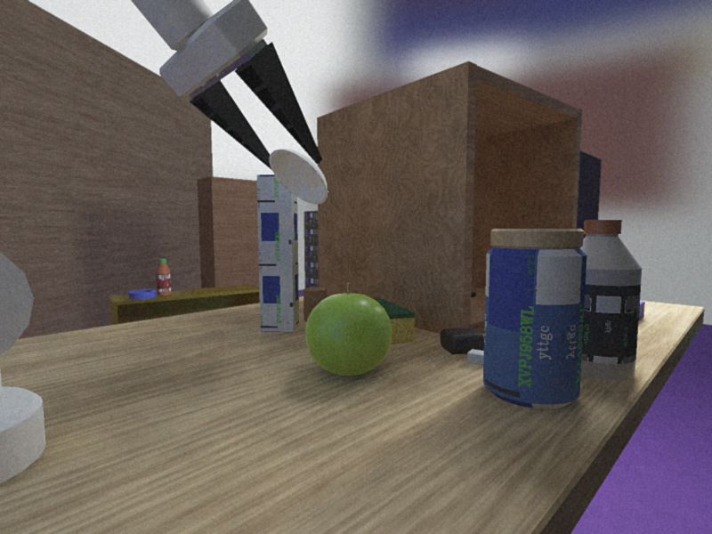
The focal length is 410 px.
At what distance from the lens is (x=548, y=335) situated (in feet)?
0.971

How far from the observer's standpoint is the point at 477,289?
79.7 cm

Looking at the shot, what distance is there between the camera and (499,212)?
30.33 inches

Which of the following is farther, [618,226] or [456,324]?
[456,324]

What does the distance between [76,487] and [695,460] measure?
2108 mm

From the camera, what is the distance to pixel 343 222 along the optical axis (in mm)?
667

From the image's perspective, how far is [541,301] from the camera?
0.295 metres

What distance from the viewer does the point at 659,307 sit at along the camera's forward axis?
69.8 cm

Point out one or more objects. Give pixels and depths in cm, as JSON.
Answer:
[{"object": "bowl", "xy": [299, 175], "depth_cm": 47.8}, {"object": "box", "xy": [278, 255], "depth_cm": 52.6}, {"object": "jar", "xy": [534, 316], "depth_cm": 29.7}, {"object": "charger", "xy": [461, 340], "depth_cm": 43.3}]

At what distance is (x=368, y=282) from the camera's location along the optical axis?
628mm

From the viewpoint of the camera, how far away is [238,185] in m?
2.379

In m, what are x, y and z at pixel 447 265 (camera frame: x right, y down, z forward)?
(0.114, -0.002, 0.511)

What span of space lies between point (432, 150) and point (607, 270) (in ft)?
0.823

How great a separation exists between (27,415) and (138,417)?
0.249 ft

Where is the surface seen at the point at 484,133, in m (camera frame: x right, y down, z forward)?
(0.237, -0.247, 0.754)

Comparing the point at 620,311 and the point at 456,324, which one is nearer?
the point at 620,311

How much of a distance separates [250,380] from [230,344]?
0.125 meters

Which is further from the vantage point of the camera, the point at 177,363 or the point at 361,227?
the point at 361,227
